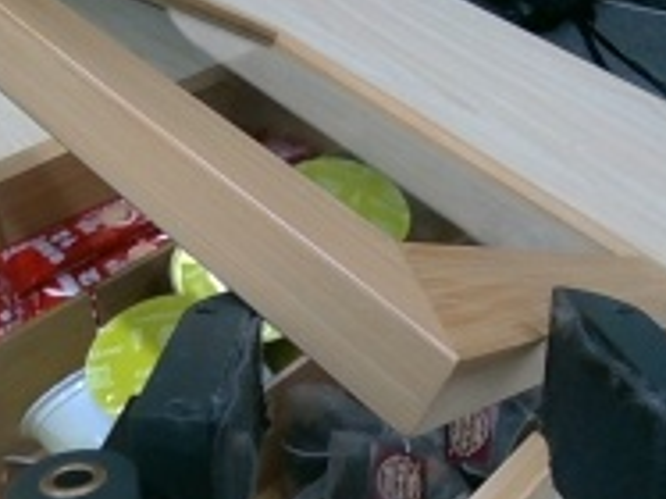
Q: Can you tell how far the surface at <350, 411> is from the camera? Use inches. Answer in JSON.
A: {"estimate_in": 10.0}
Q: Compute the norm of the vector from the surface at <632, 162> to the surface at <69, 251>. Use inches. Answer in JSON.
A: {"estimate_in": 13.2}
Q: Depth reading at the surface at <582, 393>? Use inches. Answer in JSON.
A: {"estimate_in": 3.2}
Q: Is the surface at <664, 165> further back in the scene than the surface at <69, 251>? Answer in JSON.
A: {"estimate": true}
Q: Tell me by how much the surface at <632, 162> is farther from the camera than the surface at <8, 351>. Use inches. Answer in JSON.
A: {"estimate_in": 8.8}
